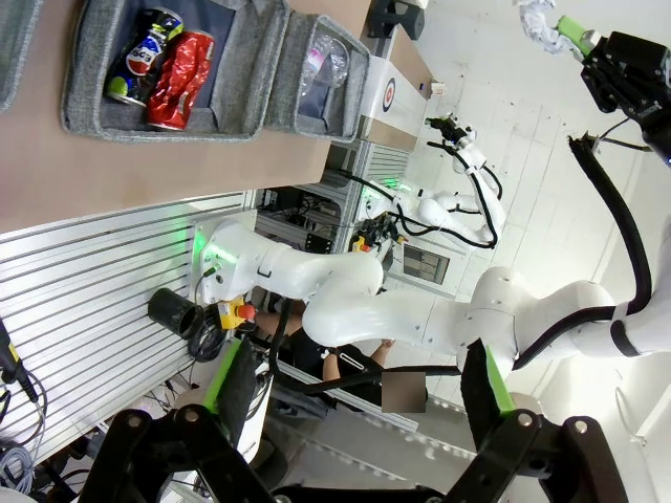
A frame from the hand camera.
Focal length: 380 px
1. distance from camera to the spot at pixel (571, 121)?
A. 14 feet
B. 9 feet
B.
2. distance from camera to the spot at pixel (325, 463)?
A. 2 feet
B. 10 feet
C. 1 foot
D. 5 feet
B.
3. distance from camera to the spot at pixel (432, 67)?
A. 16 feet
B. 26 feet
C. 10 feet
C.
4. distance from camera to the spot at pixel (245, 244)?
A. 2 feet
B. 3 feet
B.
